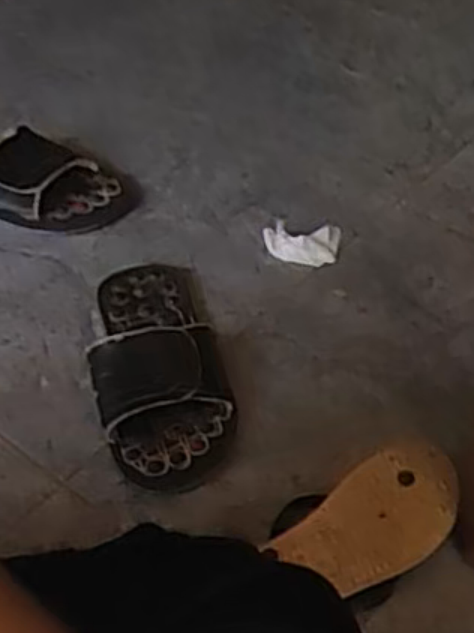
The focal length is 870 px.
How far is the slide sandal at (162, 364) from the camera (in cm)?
81.0
